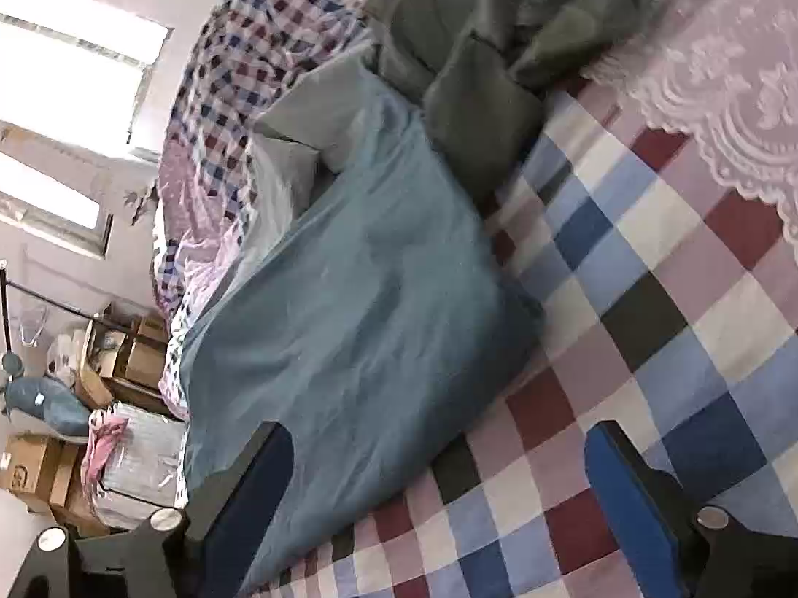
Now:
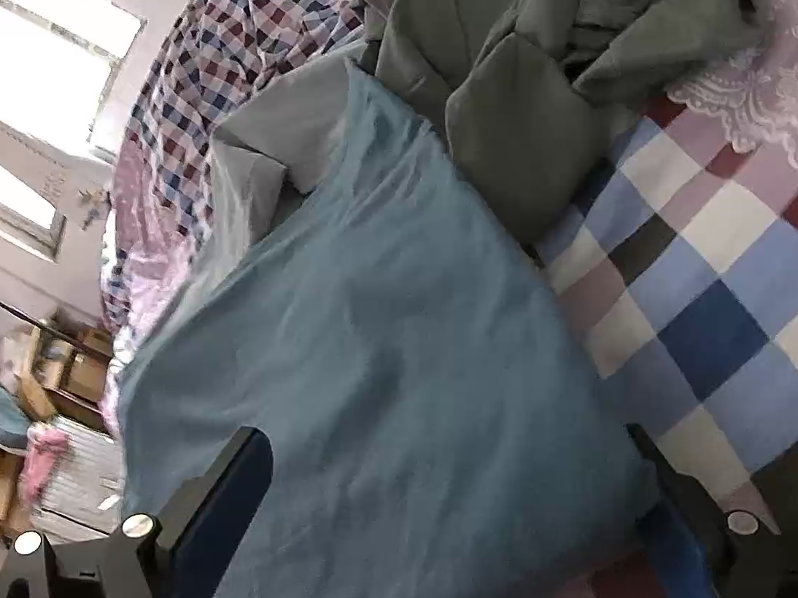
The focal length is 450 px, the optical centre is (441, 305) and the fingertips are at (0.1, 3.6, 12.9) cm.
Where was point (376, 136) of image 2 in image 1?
[384, 123]
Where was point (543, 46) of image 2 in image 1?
[494, 44]
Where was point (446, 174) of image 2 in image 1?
[427, 148]
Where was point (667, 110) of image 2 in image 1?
[578, 84]
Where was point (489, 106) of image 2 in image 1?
[454, 96]
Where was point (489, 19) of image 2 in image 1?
[459, 24]
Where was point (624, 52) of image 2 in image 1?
[541, 47]
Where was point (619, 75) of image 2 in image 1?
[539, 64]
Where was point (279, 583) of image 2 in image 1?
[318, 459]
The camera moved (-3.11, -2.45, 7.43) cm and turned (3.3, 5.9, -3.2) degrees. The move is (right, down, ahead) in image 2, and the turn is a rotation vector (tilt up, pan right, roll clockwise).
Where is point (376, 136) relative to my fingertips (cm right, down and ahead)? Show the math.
Same point in image 1: (384, 123)
Lens distortion: small
With the camera's turn undone = (384, 123) rotated by (-3.3, -5.9, 3.2) degrees = (347, 146)
Disparity in x = 347 - 376 = -29 px
Pixels from centre = 347 - 441 = -94 px
Depth = (focal length * move right - pixels from centre * move ahead) / disparity = (450 * (-3.11) - (-94) * 7.43) / (-29) = (-1399.5 - (-698.42)) / (-29) = -701.08 / (-29) = 24.2 cm
Right of the camera: about -3.7 cm
Down from the camera: about -9.6 cm
From the fingertips = (right, down, depth) - fingertips = (-3.7, -9.6, 24.2) - (0.1, 3.6, 12.9) = (-3.8, -13.2, 11.3) cm
Would closing now pinch that exact spot? no
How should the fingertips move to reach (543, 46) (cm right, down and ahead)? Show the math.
Same point in image 1: (494, 44)
Lens distortion: significant, but it mostly cancels in the depth
With the camera's turn undone = (494, 44) rotated by (-3.3, -5.9, 3.2) degrees = (460, 81)
Disparity in x = 460 - 543 = -83 px
Pixels from centre = 460 - 441 = 19 px
Depth = (focal length * move right - pixels from centre * move ahead) / disparity = (450 * (-3.11) - 19 * 7.43) / (-83) = (-1399.5 - 141.17) / (-83) = -1540.67 / (-83) = 18.6 cm
Right of the camera: about 4.9 cm
Down from the camera: about -12.5 cm
From the fingertips = (right, down, depth) - fingertips = (4.9, -12.5, 18.6) - (0.1, 3.6, 12.9) = (4.8, -16.1, 5.7) cm
Would closing now pinch that exact spot? no
